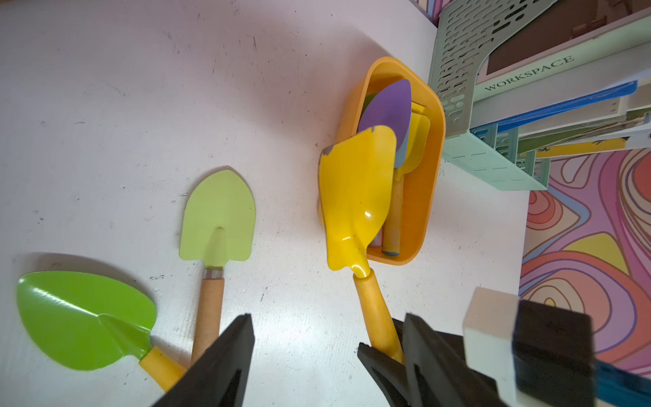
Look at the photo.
<question>Needed: the hand-frame displacement taking the fingertips to the yellow handle @ (383, 335).</question>
<answer>Looks like 4.6 centimetres right, 8.6 centimetres down and 5.5 centimetres forward.</answer>
<question>The shovel @ (89, 318) — left of the gripper or not?</question>
<answer>Yes</answer>
<question>camera to the shovel @ (89, 318) distance pls</question>
<answer>19.9 centimetres from the camera.</answer>
